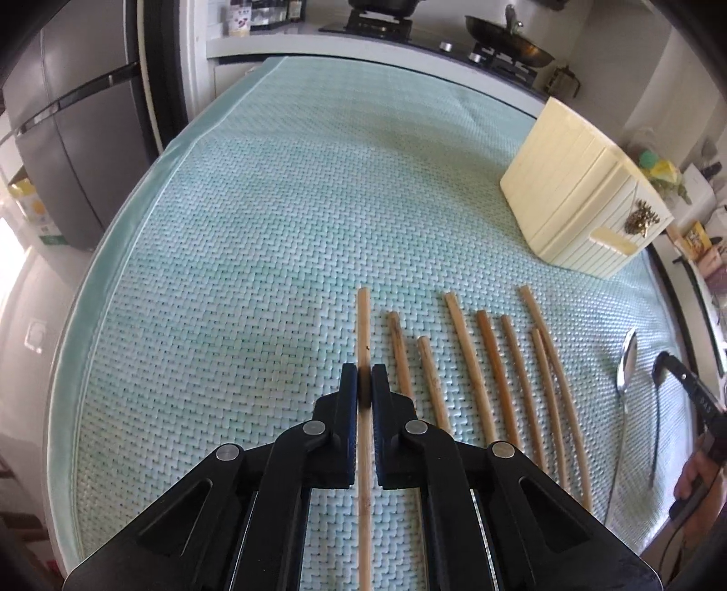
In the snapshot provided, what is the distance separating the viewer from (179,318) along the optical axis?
0.445 ft

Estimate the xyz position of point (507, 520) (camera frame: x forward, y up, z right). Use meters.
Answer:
(0.041, -0.048, 0.032)

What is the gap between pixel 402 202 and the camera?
21.4cm

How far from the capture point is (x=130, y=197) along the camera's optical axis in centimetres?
17.3

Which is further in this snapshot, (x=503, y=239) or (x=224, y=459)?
(x=503, y=239)

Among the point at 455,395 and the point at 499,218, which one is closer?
the point at 455,395

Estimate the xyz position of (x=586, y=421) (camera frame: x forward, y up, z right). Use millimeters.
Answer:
(146, -91, 170)

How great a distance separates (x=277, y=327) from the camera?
146 millimetres

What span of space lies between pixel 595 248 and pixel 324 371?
25.4cm

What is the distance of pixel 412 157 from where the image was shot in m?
0.253

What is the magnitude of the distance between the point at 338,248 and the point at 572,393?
20.2cm

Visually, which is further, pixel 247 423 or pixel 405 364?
pixel 405 364

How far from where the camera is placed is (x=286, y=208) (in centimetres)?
18.9

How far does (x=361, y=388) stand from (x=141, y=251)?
174 millimetres

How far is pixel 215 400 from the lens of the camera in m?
0.120

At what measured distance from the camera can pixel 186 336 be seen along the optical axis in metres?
0.132

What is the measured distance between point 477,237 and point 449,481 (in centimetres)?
19.9

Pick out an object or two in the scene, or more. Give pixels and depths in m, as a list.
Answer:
- pale green woven mat (273, 227): 0.178 m
